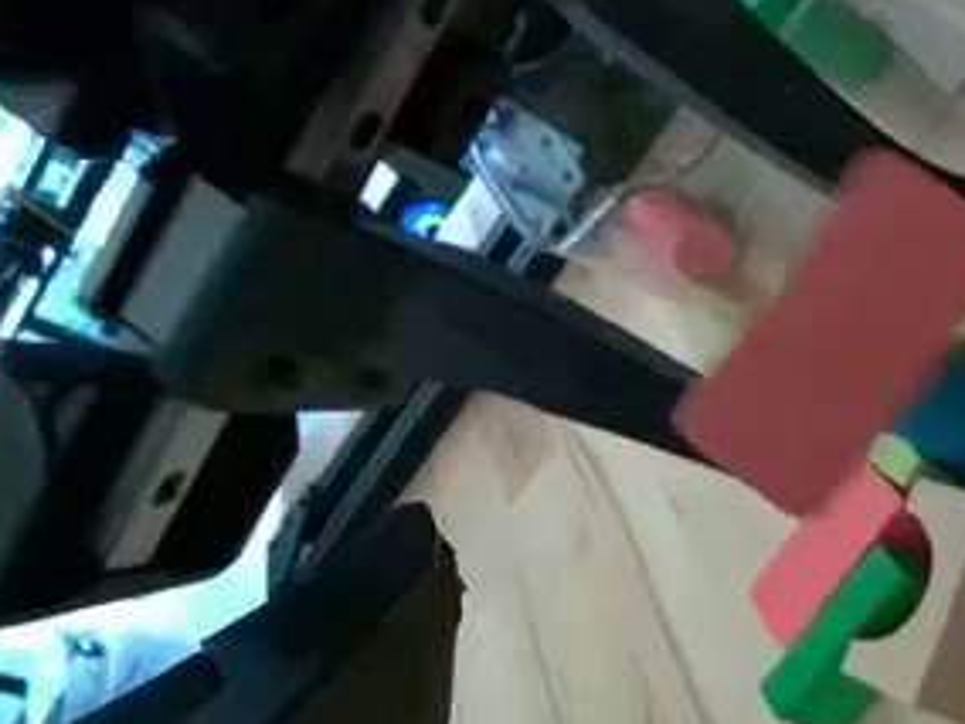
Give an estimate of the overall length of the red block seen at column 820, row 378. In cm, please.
Approximately 3 centimetres

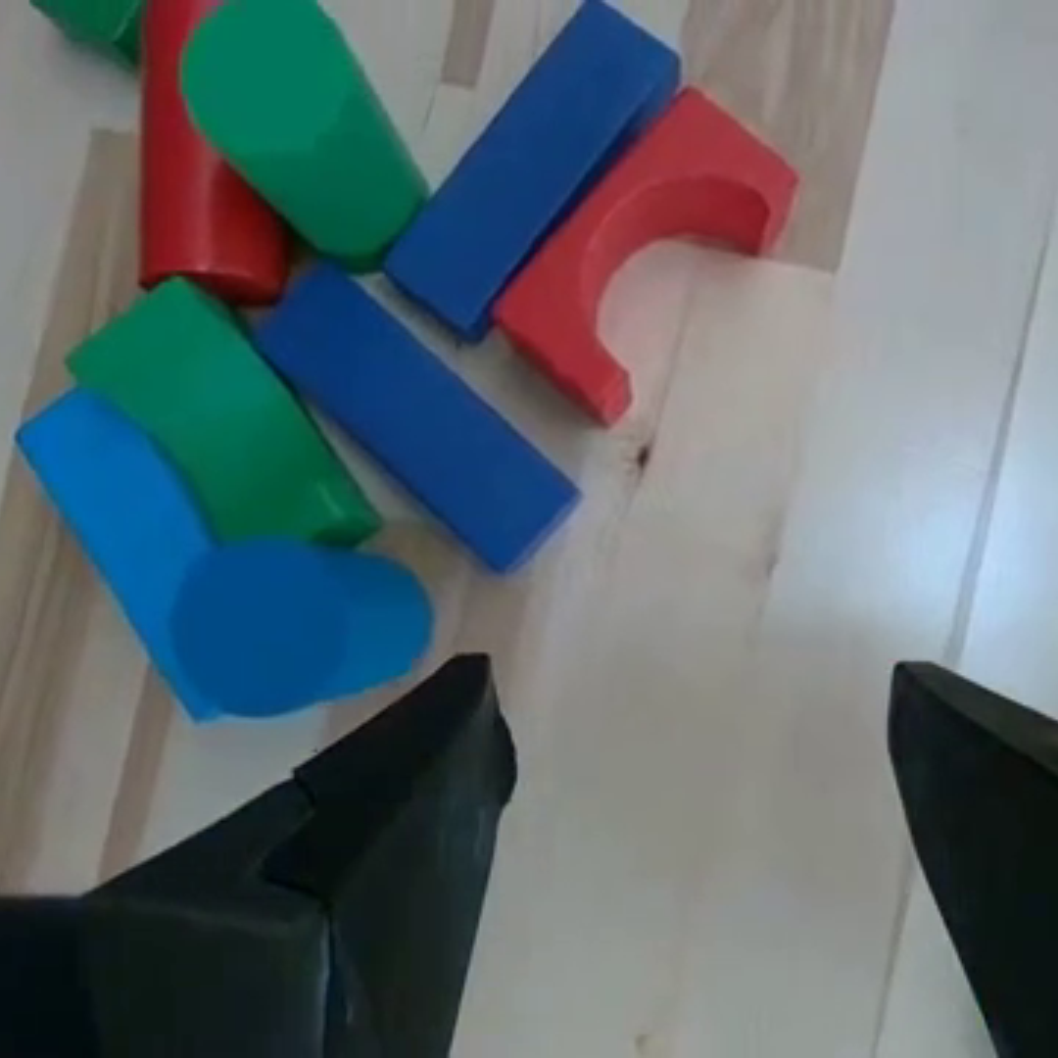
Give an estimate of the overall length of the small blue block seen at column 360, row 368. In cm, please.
Approximately 7 centimetres

